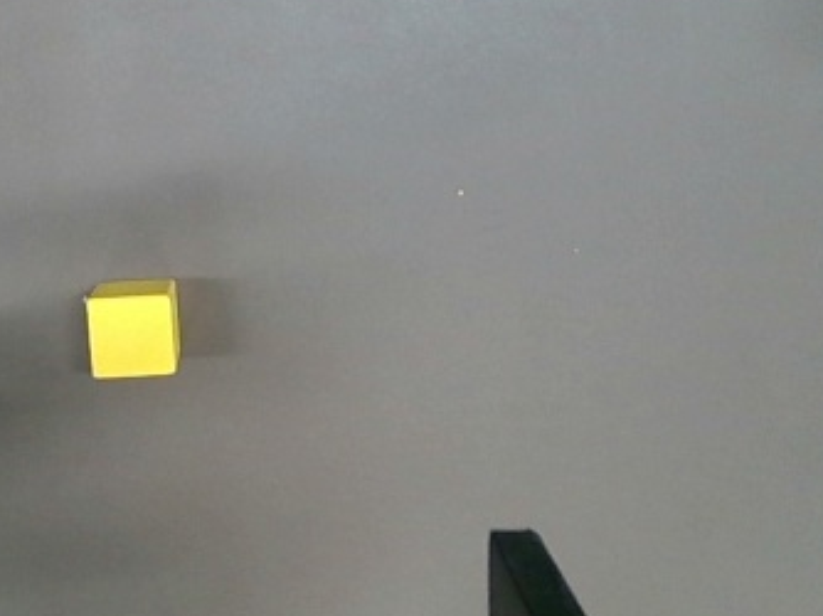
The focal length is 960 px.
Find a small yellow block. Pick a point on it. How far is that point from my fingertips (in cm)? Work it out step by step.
Where the fingertips would meet: at (209, 550), depth ≈ 16.4 cm
Small yellow block: at (131, 316), depth ≈ 56.1 cm
Forward = object depth - fingertip depth = 56.1 - 16.4 = 39.7 cm
Right of the fingertips ≈ -7.2 cm
Down from the fingertips ≈ 0.7 cm
Straight-line distance = √(forward² + right² + down²) = √(39.7² + (-7.2)² + 0.7²) = 40.4 cm
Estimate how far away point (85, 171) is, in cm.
59.8
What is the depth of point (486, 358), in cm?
61.1
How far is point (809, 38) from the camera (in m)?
0.58
